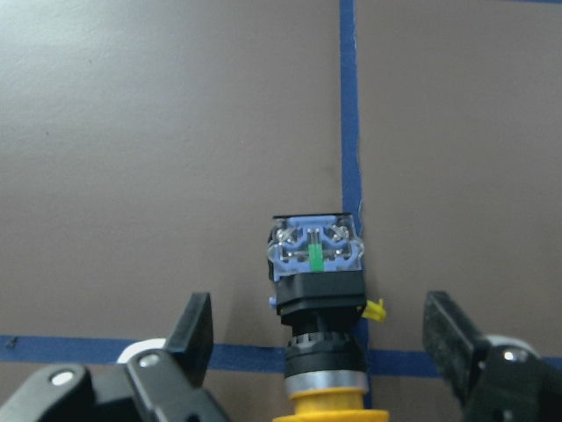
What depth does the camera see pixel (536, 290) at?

7.1 in.

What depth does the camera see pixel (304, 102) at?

8.9 in.

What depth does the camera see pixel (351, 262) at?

6.0 in.

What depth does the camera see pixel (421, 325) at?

6.8 in.

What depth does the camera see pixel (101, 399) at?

3.8 in.

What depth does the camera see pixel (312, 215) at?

6.4 in.

